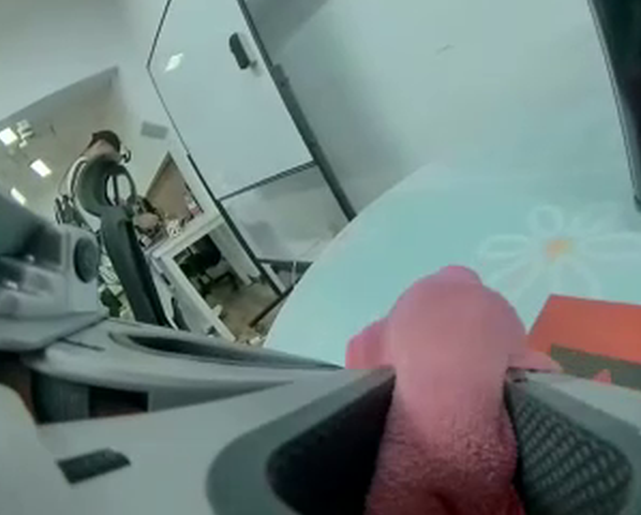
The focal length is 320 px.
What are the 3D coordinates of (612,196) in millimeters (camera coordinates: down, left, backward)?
(-52, -266, -214)

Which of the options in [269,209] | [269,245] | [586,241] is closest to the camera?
[586,241]

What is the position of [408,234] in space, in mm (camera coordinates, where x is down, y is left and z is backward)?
(-28, -112, -411)

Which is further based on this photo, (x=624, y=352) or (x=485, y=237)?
(x=485, y=237)

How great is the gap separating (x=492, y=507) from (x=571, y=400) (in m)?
0.050

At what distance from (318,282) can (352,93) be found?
0.920 metres

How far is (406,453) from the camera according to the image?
94mm

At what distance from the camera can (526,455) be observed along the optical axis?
0.080 meters

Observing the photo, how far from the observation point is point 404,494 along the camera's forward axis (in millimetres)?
91

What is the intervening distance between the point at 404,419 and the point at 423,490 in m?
0.023

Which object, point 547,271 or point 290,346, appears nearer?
point 547,271

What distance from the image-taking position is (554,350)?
4.86 inches

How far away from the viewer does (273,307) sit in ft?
7.553

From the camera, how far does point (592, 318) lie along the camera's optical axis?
0.119 m

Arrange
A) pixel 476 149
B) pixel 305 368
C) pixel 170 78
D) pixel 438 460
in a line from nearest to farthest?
pixel 438 460, pixel 305 368, pixel 476 149, pixel 170 78

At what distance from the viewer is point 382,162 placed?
1.211 metres

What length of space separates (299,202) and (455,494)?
1848 mm

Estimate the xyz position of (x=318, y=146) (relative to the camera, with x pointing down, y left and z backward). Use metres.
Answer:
(-0.343, 0.019, -1.011)

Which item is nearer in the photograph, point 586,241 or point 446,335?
point 446,335

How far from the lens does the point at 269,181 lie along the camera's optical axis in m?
1.335

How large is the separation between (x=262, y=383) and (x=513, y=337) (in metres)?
0.083

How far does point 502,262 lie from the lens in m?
0.250

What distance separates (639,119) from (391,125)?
102.8cm
